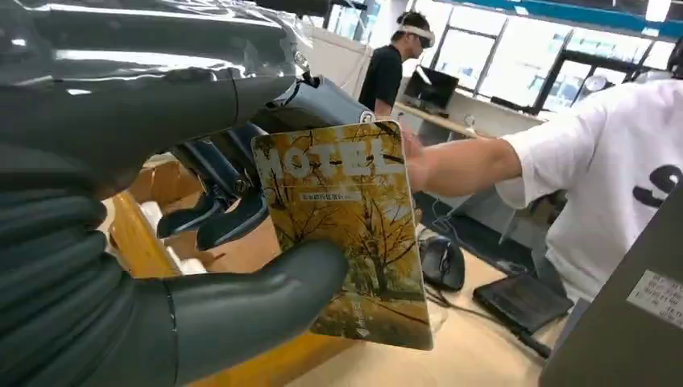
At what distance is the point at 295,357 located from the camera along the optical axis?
25.1 centimetres

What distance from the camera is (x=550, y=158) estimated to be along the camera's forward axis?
0.52 m

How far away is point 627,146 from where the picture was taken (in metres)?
0.49

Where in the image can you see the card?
[347,221]

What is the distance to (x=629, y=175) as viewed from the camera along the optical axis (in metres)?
0.49

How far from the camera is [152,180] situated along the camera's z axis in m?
0.33

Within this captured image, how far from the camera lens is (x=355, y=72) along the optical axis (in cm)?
60.3

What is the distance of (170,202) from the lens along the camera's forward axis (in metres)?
0.35
